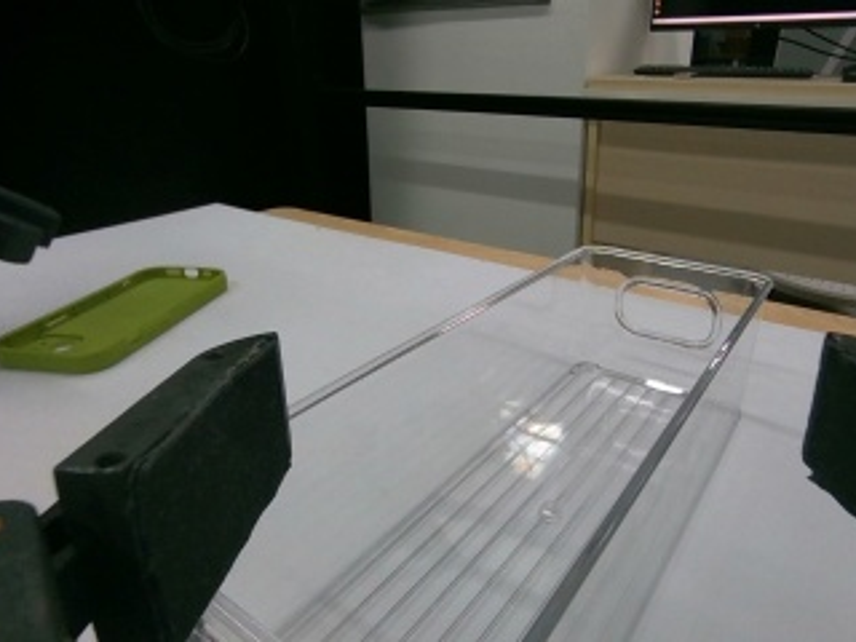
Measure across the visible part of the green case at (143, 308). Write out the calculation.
Actual size ~ 15.2 cm
Opposite edges: (17, 368), (220, 272)
Apparent size = sqrt((220 - 17)**2 + (368 - 272)**2) = 225 px
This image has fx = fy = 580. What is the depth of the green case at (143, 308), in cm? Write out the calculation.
Depth = focal length * actual size / apparent size = 580 * 15.2 / 225 = 39.2 cm
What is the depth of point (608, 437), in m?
0.282
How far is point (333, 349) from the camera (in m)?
0.370
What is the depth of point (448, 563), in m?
0.211
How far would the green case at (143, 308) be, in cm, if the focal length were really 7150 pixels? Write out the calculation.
Depth = focal length * actual size / apparent size = 7150 * 15.2 / 225 = 483.0 cm
